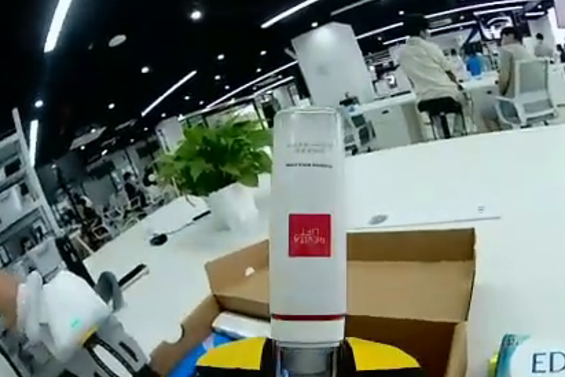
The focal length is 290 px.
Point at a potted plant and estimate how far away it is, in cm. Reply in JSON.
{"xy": [226, 164], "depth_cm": 75.8}
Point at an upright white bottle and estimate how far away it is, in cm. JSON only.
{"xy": [307, 260], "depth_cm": 10.3}
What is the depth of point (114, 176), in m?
4.875
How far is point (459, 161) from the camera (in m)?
0.704
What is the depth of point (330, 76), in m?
5.266
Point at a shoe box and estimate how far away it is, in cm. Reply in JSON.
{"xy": [397, 281], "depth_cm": 29.2}
